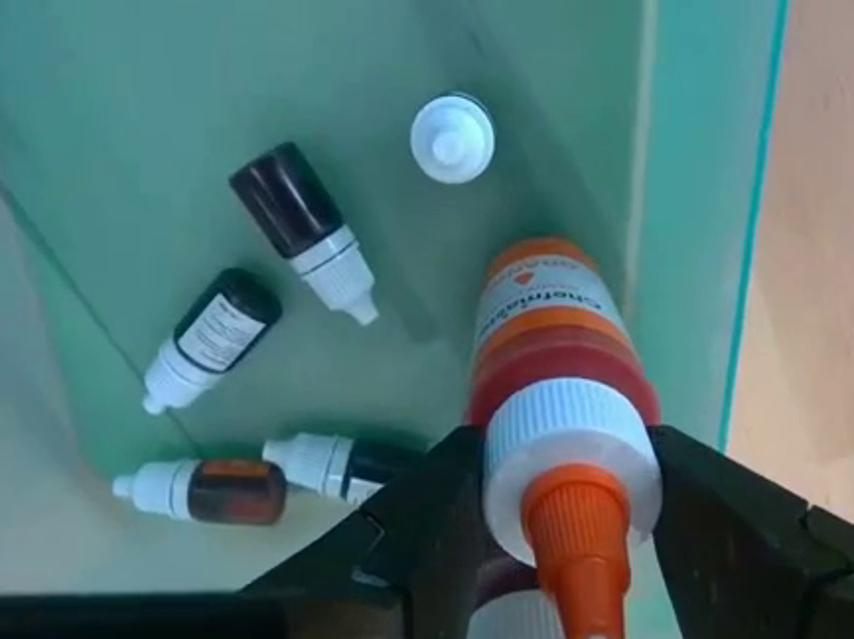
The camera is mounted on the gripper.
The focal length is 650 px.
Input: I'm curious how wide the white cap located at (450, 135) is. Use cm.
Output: 2 centimetres
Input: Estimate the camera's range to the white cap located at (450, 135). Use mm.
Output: 136 millimetres
